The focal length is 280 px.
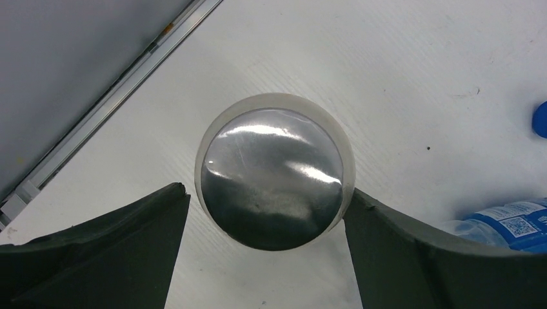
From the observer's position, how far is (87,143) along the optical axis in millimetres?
234

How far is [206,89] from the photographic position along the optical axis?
22.9cm

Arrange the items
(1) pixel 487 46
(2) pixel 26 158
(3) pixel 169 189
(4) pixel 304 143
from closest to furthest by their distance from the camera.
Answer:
1. (4) pixel 304 143
2. (3) pixel 169 189
3. (1) pixel 487 46
4. (2) pixel 26 158

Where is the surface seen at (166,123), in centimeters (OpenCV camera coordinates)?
(-8.8, -2.9, 23.1)

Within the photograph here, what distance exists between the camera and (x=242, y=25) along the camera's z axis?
0.225m

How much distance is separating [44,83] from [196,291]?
201 mm

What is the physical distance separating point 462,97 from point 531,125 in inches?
2.31

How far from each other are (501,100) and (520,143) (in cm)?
3.8

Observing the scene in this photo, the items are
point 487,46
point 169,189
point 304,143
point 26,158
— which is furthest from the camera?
point 26,158

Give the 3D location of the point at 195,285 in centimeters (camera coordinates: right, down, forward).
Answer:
(-6.5, 10.9, 23.6)

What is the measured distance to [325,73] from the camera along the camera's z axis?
224mm

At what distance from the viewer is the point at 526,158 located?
8.71 inches

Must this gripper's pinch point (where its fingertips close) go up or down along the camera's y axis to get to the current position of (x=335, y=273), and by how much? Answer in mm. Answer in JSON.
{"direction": "down", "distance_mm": 80}

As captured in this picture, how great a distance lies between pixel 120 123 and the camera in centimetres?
23.2

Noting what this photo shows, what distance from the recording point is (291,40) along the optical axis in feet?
0.735

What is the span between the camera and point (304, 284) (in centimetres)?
23.2

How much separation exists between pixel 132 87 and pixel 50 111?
69mm

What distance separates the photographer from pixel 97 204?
236 mm

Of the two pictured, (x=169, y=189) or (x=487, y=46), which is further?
(x=487, y=46)

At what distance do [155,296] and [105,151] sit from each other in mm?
168

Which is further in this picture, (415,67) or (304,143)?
(415,67)

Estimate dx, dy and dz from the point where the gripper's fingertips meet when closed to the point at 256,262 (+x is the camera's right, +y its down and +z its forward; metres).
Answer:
(-0.008, 0.071, 0.084)

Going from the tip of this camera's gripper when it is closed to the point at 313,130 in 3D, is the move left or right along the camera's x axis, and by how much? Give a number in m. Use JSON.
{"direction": "right", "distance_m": 0.020}

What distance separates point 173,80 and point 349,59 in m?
0.145

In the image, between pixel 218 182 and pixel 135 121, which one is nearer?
pixel 218 182

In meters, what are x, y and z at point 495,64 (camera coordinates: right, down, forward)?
(0.177, -0.075, 0.219)

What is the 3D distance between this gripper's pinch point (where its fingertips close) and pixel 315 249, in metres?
0.109
